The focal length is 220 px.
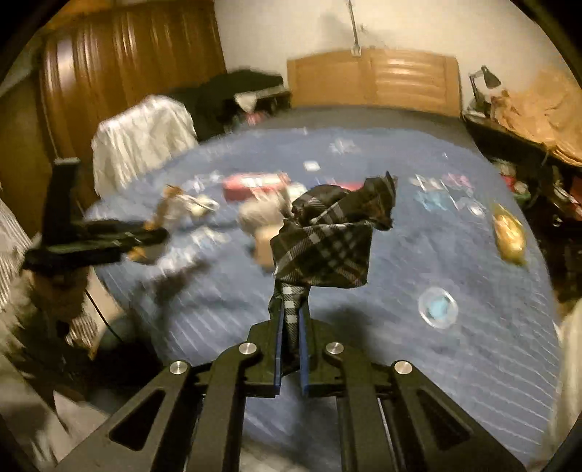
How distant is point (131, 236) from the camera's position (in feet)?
0.603

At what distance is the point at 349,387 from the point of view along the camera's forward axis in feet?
0.197

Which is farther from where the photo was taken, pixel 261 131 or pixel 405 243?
pixel 261 131

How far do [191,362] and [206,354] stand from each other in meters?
0.021

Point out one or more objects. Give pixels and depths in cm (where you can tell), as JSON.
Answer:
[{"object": "black plaid cloth", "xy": [328, 240], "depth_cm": 11.5}, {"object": "gold wrapper", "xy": [510, 232]}, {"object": "gold carton", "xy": [138, 253], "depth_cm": 20.7}]

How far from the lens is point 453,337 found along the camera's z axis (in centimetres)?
15.5

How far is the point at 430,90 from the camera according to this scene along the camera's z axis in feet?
3.657

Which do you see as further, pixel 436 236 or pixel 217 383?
pixel 436 236

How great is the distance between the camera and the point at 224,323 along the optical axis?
0.727 ft

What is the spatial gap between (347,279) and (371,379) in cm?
6.7

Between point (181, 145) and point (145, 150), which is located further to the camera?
point (181, 145)

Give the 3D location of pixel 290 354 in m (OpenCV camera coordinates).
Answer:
(0.000, 0.053, 0.103)

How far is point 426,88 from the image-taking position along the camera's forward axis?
1118 mm

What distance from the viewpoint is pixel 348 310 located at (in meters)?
0.210

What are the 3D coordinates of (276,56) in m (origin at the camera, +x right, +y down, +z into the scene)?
(-0.133, -1.860, 1.580)

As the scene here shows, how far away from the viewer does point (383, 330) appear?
18.6 centimetres

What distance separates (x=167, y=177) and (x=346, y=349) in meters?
0.889

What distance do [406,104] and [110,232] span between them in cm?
188.8
